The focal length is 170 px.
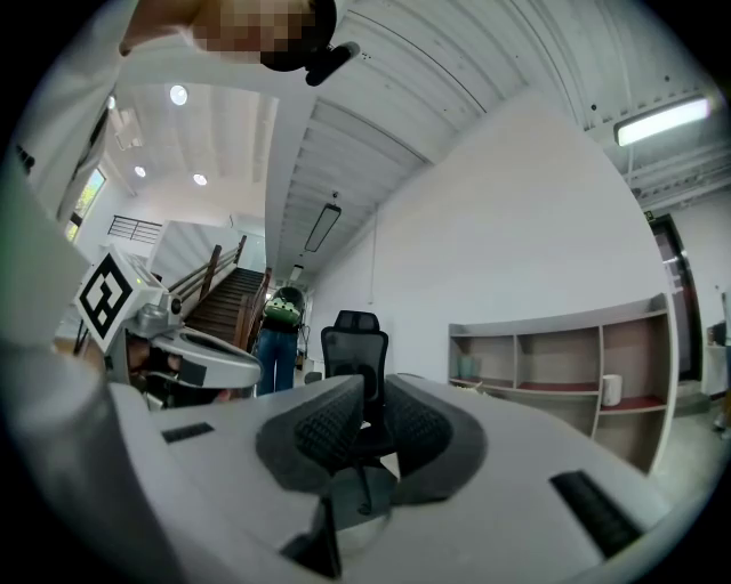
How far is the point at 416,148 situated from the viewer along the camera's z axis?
45.96 inches

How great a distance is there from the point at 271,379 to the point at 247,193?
11.385 ft

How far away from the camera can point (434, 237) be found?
1.176 meters

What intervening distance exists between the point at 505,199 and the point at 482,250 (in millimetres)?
324

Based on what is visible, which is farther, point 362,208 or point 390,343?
point 362,208

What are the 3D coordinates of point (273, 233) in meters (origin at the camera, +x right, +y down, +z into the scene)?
(-1.656, -0.962, 2.597)

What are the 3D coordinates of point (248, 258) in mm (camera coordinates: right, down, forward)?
(-4276, -1108, 5179)

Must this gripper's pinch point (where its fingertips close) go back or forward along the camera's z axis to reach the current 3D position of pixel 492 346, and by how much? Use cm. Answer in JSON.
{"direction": "forward", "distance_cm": 59.0}

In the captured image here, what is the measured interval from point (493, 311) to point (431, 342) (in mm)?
428

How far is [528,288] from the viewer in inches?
23.89

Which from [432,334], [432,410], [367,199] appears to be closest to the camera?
[432,410]

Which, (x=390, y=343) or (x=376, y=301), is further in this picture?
(x=376, y=301)

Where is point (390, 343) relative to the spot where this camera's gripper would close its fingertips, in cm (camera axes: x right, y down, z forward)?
(15.5, 38.7, 126.4)

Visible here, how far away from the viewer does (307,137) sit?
1248mm

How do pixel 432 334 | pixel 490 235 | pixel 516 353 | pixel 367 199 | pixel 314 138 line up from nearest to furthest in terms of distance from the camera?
pixel 516 353
pixel 490 235
pixel 432 334
pixel 314 138
pixel 367 199

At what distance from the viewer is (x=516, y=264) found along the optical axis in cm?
66.8

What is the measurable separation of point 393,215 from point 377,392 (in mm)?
1679

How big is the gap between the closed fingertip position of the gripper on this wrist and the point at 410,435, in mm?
52

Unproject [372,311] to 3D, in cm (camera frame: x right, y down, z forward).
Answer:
(1.0, 21.6, 170.0)

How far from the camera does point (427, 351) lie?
102.9cm

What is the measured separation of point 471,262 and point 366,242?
1.543 m

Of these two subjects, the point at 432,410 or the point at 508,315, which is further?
the point at 508,315

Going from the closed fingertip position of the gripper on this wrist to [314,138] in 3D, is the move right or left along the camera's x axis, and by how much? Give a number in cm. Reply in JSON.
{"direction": "left", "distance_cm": 53.0}

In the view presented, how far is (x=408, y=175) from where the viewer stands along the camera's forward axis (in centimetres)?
162.8

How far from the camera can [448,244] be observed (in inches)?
41.62

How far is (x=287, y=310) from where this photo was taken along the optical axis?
1.462 meters

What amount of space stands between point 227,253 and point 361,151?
17.180ft
